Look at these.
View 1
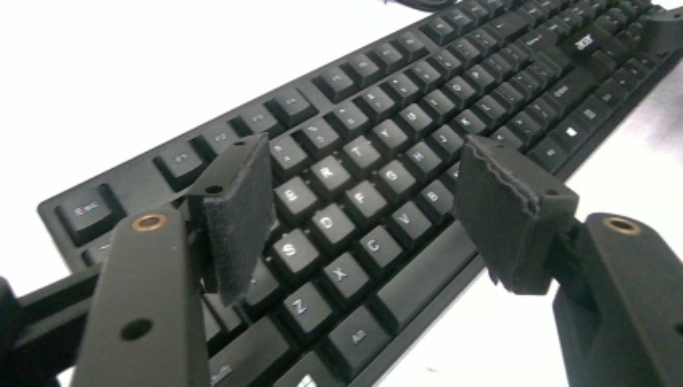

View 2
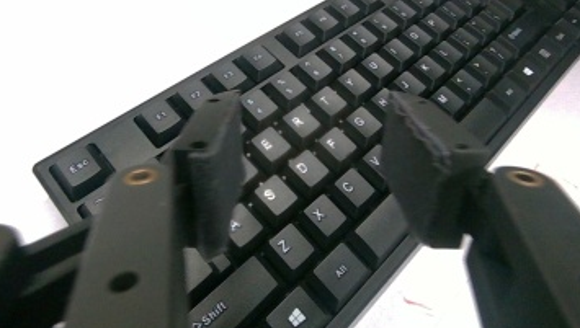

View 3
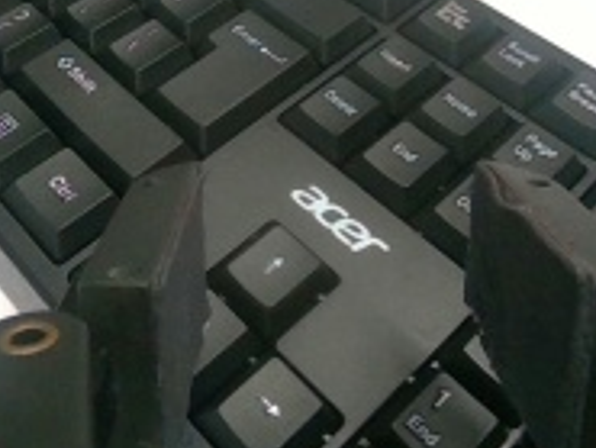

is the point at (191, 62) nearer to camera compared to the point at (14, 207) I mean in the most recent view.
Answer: nope
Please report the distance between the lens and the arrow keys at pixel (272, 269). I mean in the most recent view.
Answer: around 0.134 metres
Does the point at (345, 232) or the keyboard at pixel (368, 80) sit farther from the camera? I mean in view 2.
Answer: the keyboard at pixel (368, 80)
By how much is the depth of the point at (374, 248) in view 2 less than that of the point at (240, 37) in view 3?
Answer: 0.024 metres
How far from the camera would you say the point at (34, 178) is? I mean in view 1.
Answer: around 0.150 metres
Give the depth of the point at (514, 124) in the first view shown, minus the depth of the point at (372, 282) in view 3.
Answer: 0.051 metres
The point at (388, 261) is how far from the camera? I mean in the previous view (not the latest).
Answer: around 0.144 metres
